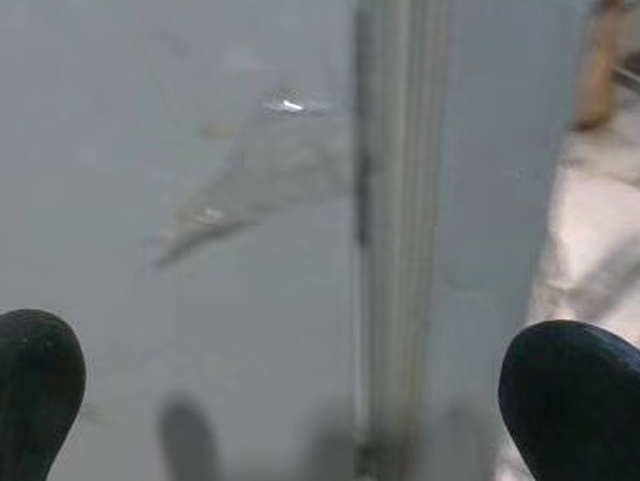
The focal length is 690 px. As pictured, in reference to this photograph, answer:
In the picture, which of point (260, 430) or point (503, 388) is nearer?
point (503, 388)

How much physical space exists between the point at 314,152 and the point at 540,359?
0.239 ft

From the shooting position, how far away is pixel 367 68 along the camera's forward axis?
0.468 ft

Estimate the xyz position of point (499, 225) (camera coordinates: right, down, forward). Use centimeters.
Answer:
(3.9, -0.3, 15.8)

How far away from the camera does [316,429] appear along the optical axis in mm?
202

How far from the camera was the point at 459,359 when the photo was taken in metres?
0.182

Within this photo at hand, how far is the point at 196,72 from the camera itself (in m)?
0.145

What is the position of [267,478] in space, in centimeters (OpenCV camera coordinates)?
(-1.7, 7.6, 21.3)

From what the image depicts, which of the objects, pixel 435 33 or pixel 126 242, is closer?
pixel 435 33

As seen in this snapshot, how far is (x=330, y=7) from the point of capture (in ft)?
0.458

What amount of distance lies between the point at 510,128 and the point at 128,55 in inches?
3.12

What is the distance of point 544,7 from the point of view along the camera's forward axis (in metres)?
0.132

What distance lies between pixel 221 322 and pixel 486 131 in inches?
3.18

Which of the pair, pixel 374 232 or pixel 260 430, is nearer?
pixel 374 232

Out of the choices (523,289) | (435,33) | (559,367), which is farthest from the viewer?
(523,289)

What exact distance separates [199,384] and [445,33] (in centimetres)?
11.4

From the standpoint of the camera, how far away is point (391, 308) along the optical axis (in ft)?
0.573

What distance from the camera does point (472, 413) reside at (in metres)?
0.195

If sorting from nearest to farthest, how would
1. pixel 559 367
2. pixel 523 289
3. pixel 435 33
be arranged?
pixel 559 367, pixel 435 33, pixel 523 289

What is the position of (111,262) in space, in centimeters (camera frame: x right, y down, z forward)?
(-5.3, 0.5, 17.1)

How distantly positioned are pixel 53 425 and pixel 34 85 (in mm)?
88

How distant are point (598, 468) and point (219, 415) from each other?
0.136 metres

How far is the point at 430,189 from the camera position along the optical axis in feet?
0.505
